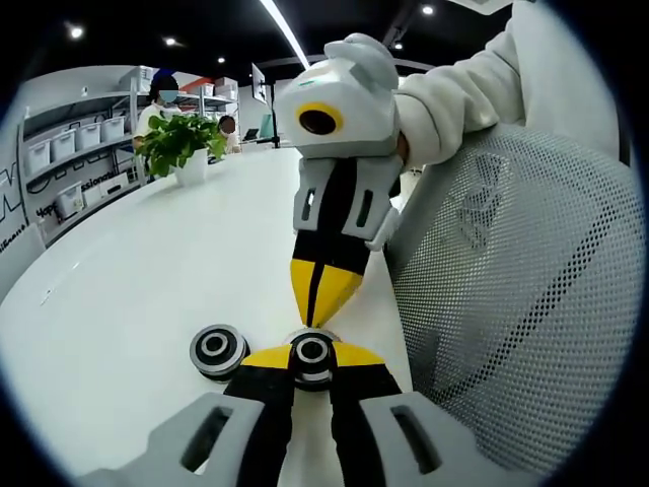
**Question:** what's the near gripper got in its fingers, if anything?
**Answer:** It's holding a round black and silver part that looks like a small wheel.

**Question:** Tell which is farther away: the surface at (306, 165) or the surface at (349, 71). Answer in a sentence.
**Answer:** Of the surface at (306, 165) and the surface at (349, 71), the more remote from the camera is the surface at (306, 165).

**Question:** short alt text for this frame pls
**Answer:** Two grippers handling a small wheel-like part on a white table

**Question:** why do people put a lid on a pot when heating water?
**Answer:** The lid traps heat and steam, so the water boils faster and uses less energy.

**Question:** What's the straight distance from the surface at (364, 92) over to the wheel located at (312, 355) (centimeters)? Answer in a sentence.
**Answer:** distance from the surface at (364, 92) to the wheel located at (312, 355) is roughly 15.9 centimeters

**Question:** Depth estimate for the wheel located at (312, 355), please. [centimeters] Answer in a sentence.
**Answer:** The camera's distance to the wheel located at (312, 355) comes out to 12.3 centimeters.

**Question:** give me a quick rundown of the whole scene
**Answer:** Two grippers with yellow and black fingertips are working over a white table, with a couple of round black and silver wheel-like parts in front of them. A grey mesh chair back is on the right, and a potted plant sits further along the table. Behind it there are shelves with bins and a person wearing a face mask.

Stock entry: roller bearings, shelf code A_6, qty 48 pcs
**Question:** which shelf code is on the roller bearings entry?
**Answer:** A_6

